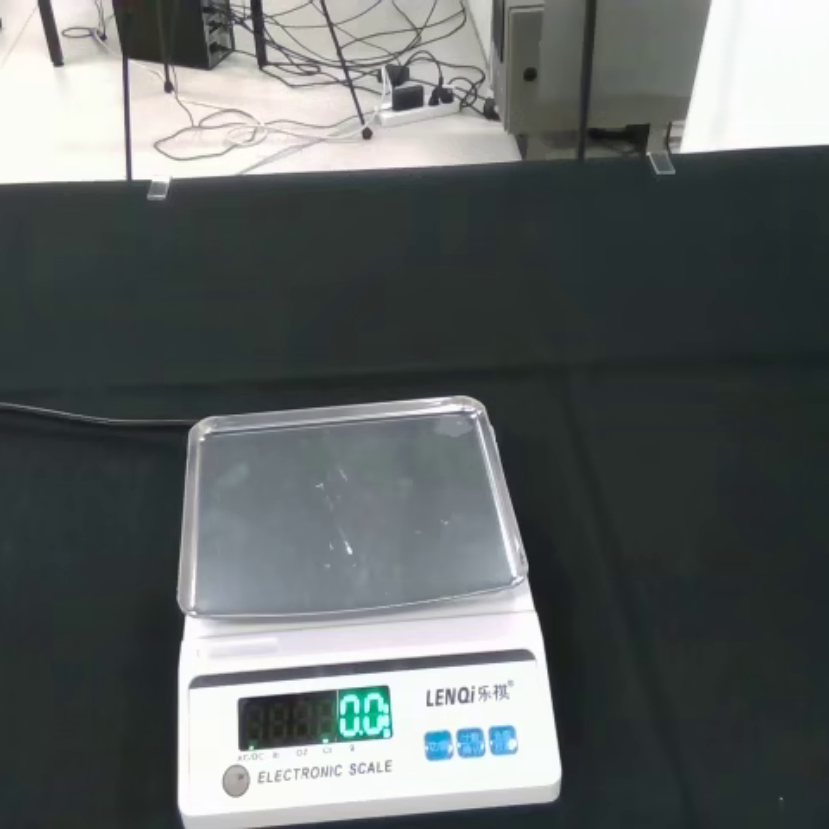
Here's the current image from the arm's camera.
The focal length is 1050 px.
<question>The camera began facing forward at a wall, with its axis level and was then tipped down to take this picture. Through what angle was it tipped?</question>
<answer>40 deg</answer>
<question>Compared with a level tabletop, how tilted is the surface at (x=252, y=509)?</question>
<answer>3 deg</answer>
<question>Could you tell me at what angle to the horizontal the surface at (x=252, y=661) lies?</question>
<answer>25 deg</answer>
